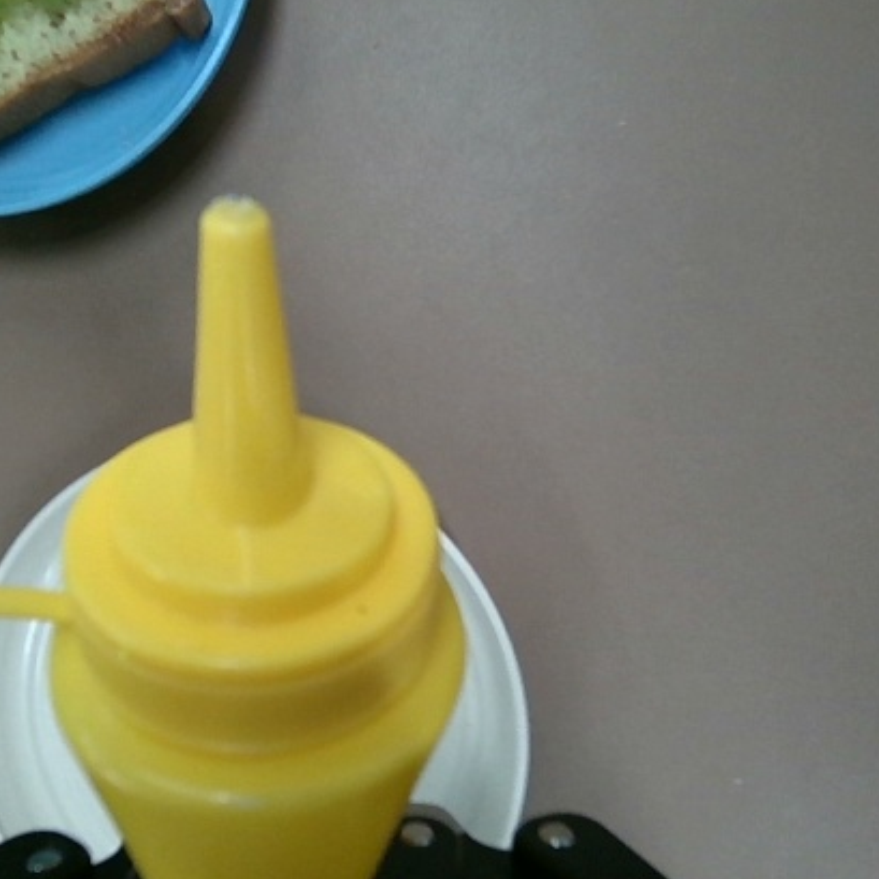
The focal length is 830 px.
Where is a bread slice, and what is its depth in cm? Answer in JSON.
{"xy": [52, 48], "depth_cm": 28.9}
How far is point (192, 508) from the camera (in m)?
0.080
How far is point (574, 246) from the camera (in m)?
0.284
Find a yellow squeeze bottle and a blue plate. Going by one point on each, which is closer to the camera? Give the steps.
Yellow squeeze bottle: at (258, 660), depth ~ 7.4 cm
Blue plate: at (106, 130), depth ~ 29.8 cm
Comparison: 7.4 < 29.8
Closer to the camera: yellow squeeze bottle
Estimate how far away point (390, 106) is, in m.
0.293
